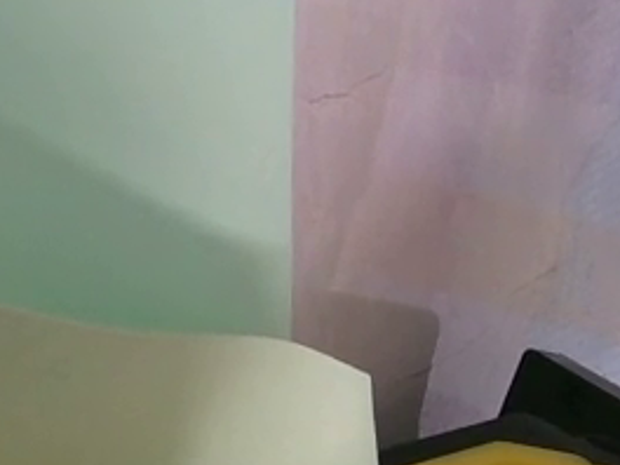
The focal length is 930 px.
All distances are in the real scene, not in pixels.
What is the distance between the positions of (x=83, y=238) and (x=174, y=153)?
12 mm

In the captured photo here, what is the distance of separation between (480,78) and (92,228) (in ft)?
0.294

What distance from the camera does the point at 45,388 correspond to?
7.6cm

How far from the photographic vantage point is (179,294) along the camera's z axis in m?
0.092

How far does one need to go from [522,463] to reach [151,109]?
87 mm

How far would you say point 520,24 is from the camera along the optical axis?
0.161m

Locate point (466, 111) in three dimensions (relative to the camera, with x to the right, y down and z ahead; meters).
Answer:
(0.024, -0.019, 0.152)

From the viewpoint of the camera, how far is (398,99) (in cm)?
13.2

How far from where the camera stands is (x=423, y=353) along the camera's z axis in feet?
0.549

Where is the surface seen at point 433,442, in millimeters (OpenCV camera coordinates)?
(19, 33, 146)

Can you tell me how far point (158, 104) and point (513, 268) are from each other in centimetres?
12.5

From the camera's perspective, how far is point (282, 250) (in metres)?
0.104

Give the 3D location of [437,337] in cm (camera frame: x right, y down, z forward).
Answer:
(2.2, 1.9, 17.1)

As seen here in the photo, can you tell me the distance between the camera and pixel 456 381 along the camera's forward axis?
186mm

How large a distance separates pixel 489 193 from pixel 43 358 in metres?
0.112

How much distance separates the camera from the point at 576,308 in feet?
0.798

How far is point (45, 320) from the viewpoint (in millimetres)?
74

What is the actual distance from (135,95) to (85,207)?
0.42 inches
